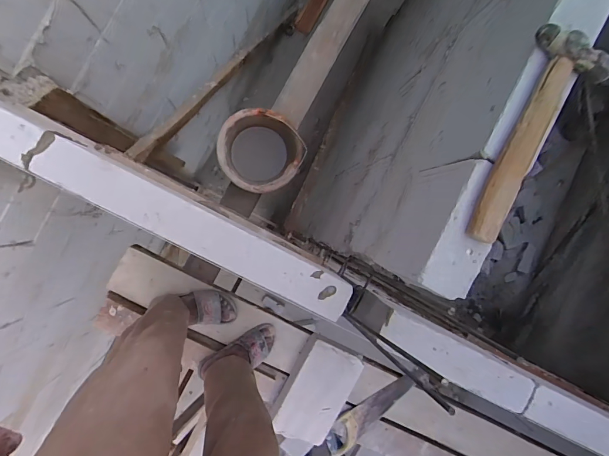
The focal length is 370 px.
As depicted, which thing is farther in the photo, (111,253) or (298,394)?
(111,253)

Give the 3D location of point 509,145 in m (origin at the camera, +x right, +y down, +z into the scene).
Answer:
(0.261, -0.105, 0.475)

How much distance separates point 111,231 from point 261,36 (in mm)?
1682

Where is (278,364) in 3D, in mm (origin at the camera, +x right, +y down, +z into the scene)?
(-94, 506, 1378)

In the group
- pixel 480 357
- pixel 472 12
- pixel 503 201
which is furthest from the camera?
pixel 472 12

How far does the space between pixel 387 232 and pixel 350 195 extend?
519 millimetres

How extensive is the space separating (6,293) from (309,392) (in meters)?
1.03

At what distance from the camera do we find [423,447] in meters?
1.49

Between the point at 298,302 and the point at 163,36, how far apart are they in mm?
1179

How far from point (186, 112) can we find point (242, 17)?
79.1 centimetres

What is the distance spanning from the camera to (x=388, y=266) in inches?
24.30

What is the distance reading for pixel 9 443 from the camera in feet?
1.69

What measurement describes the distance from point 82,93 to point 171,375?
0.85m

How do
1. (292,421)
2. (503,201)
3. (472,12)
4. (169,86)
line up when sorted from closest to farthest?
(503,201)
(472,12)
(292,421)
(169,86)

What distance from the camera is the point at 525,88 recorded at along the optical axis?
493 mm

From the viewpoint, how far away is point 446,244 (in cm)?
48.6

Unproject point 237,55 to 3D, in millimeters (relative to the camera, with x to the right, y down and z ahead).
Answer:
(-413, -1062, 2294)

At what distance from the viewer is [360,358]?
1316 millimetres

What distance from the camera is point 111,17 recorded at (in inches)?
40.49

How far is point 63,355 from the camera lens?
1.99m

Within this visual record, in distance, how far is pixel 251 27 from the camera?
7.874 feet

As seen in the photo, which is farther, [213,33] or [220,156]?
[213,33]

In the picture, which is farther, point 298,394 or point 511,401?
point 298,394
